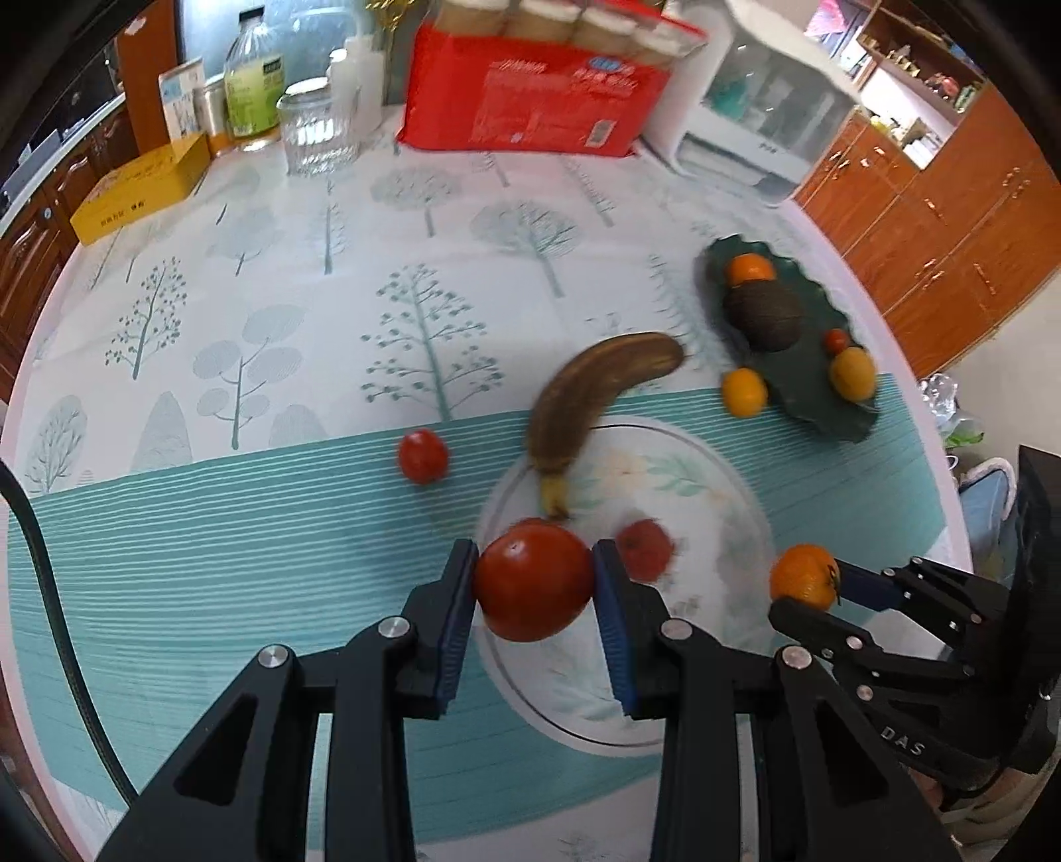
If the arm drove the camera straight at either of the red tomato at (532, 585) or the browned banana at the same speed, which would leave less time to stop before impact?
The red tomato
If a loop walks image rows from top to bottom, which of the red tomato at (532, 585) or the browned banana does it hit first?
The browned banana
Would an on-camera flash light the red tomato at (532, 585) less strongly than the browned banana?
No
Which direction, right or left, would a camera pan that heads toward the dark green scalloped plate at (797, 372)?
Right
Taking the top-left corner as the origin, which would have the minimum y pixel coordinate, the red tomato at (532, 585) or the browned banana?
The browned banana
